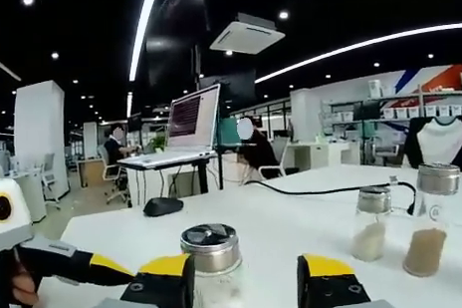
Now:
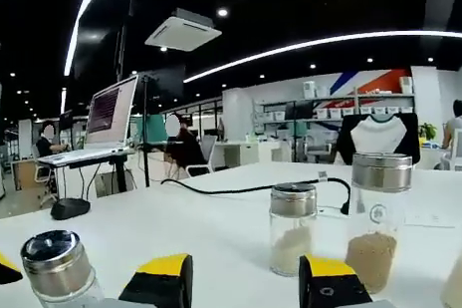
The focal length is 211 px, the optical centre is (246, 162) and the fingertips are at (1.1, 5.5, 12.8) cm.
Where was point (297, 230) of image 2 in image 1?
[375, 224]
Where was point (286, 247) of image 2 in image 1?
[366, 238]
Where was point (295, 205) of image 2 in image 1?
[374, 204]
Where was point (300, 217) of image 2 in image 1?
[378, 214]
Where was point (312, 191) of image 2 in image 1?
[388, 193]
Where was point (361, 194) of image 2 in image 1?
[424, 197]
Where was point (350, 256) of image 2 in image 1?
[412, 248]
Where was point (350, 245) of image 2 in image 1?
[414, 238]
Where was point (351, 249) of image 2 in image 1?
[414, 242]
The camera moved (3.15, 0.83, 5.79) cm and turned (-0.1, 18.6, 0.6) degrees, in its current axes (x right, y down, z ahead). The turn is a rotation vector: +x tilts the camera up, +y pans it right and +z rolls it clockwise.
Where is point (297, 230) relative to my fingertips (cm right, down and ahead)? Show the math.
In image 1: (375, 224)
Lens distortion: too large to triangulate
Estimated depth ~ 17.9 cm
Right of the camera ~ 4.6 cm
Down from the camera ~ 6.2 cm
From the fingertips = (right, down, depth) - fingertips = (4.6, 6.2, 17.9) - (1.1, 5.5, 12.8) = (3.5, 0.7, 5.1) cm
Between the fingers? no
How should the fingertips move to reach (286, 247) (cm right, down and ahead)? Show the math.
In image 1: (366, 238)
Lens distortion: too large to triangulate
Estimated depth ~ 18.4 cm
Right of the camera ~ 3.8 cm
Down from the camera ~ 8.0 cm
From the fingertips = (right, down, depth) - fingertips = (3.8, 8.0, 18.4) - (1.1, 5.5, 12.8) = (2.7, 2.5, 5.6) cm
Between the fingers? no
